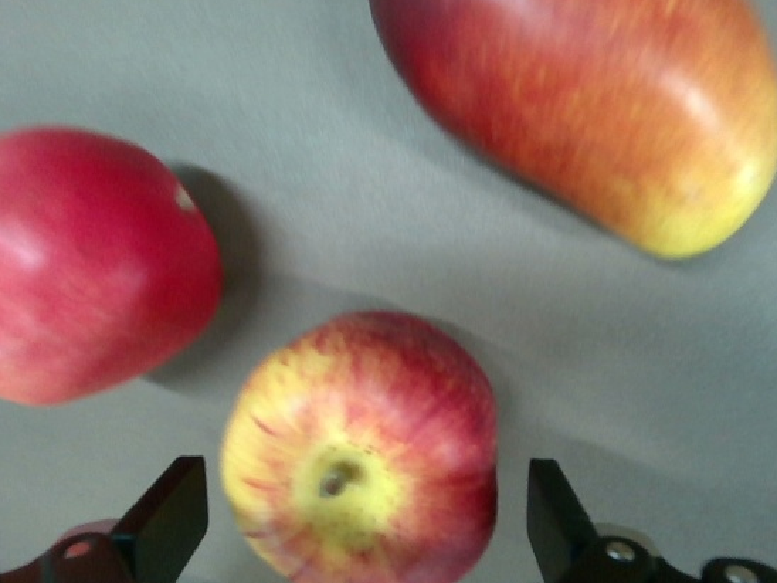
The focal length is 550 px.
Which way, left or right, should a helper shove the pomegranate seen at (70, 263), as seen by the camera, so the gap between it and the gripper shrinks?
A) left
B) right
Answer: B)
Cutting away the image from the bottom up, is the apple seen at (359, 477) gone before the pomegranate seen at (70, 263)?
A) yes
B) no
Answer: A)
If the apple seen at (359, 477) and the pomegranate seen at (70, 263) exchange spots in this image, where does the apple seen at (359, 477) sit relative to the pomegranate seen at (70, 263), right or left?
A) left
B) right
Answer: A)
